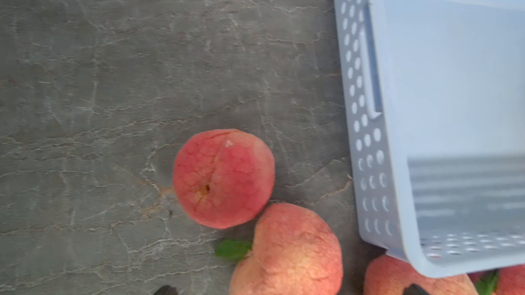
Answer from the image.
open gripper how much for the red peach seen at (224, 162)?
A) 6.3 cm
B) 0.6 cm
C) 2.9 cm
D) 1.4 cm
A
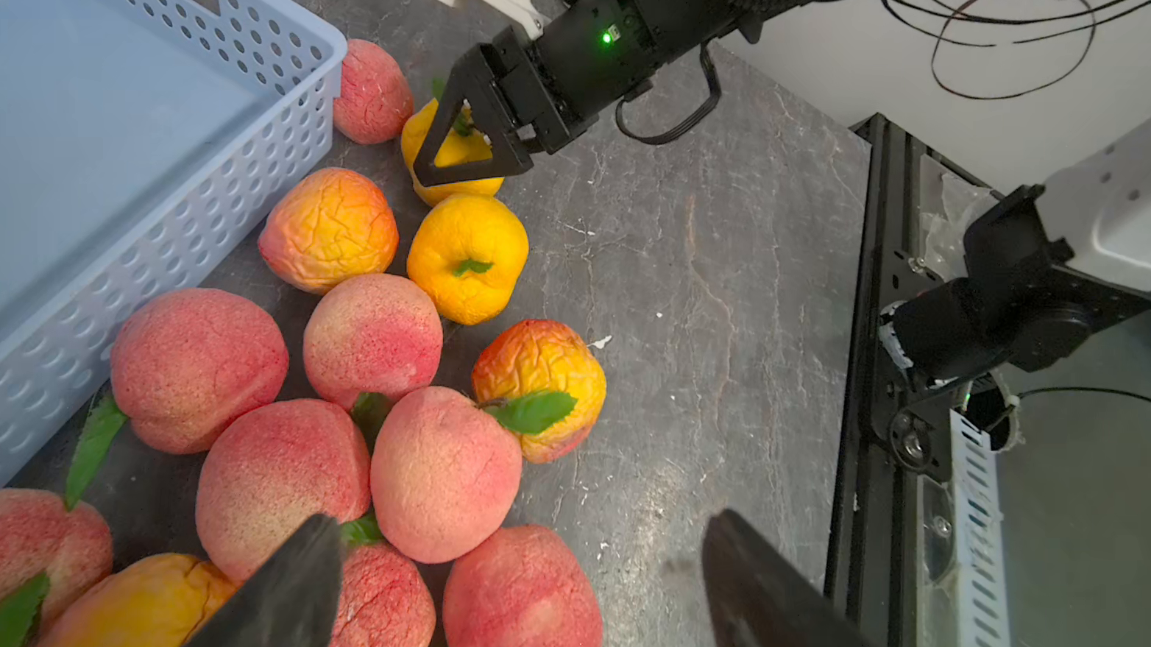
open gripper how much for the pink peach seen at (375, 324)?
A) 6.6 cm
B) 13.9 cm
A
